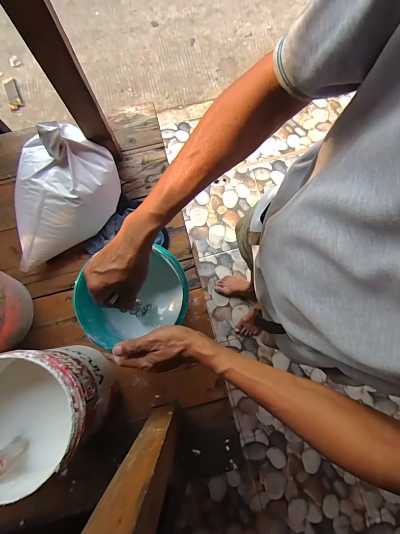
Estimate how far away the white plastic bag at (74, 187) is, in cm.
53.9
